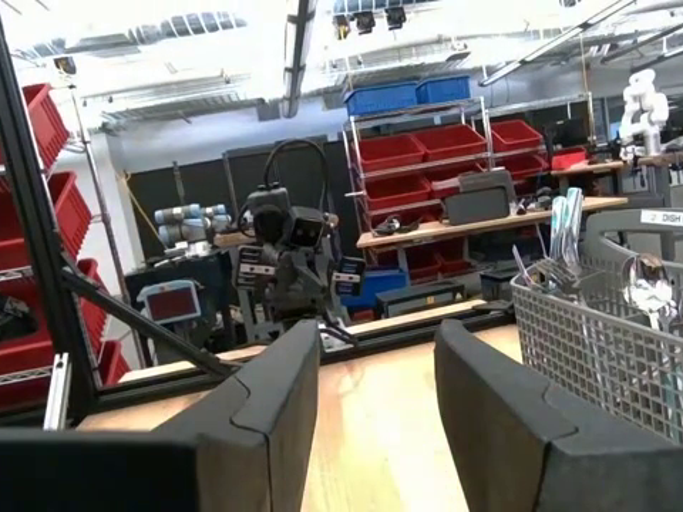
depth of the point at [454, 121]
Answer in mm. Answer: ~4109 mm
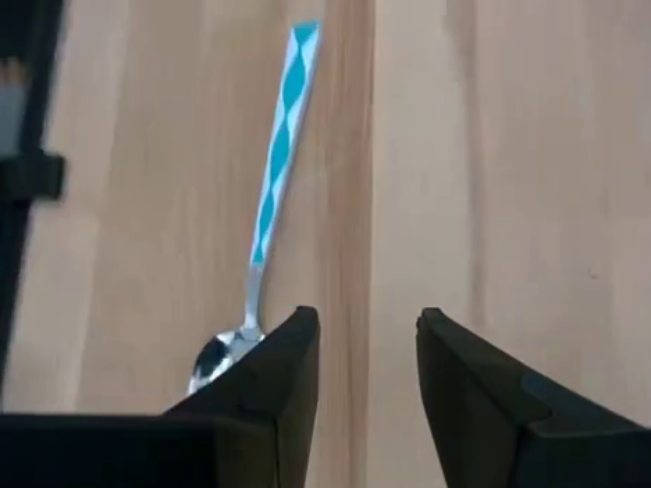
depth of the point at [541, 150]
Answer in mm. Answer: ~191 mm
